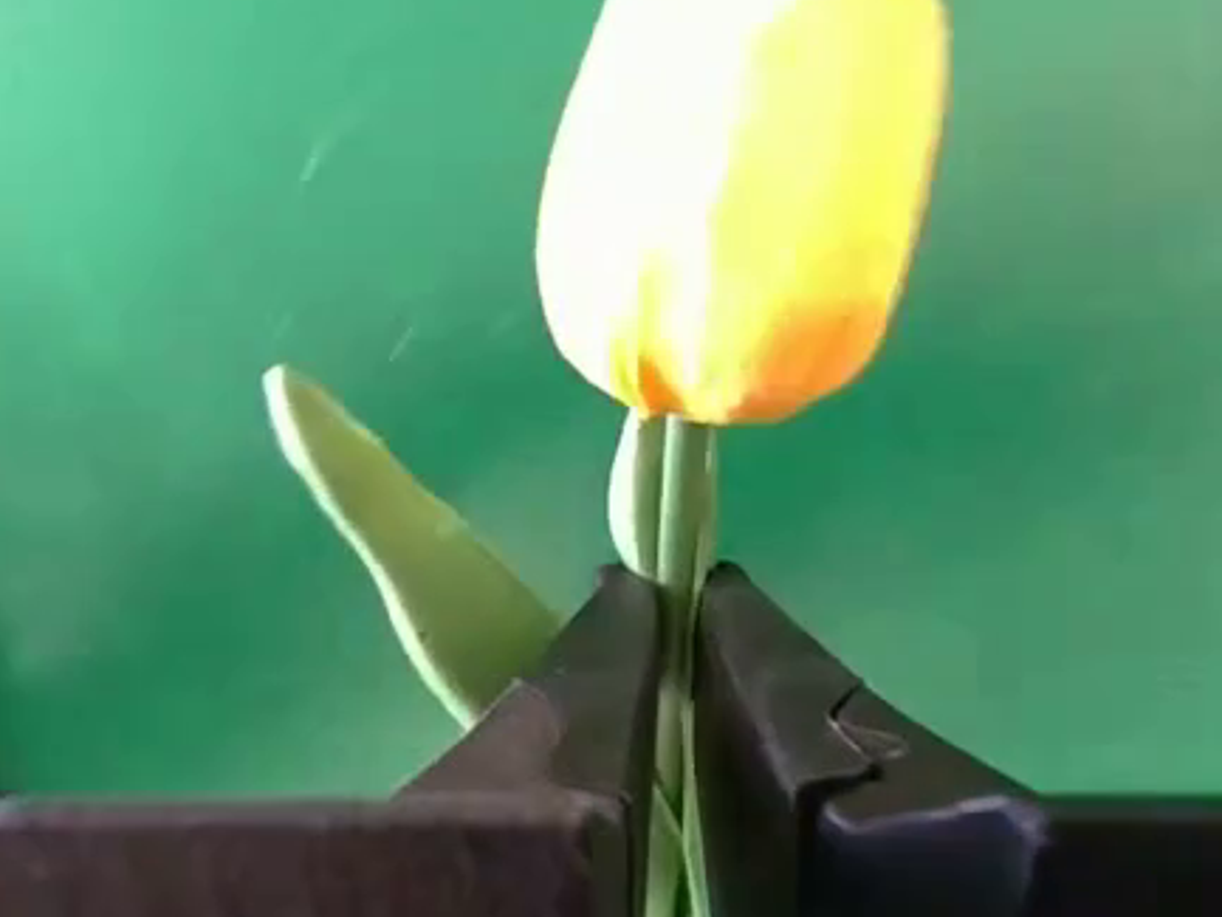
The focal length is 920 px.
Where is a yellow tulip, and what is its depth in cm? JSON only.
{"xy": [749, 131], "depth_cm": 8.6}
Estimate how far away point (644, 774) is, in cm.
6.7
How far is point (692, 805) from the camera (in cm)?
8.8
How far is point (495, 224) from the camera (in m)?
0.14
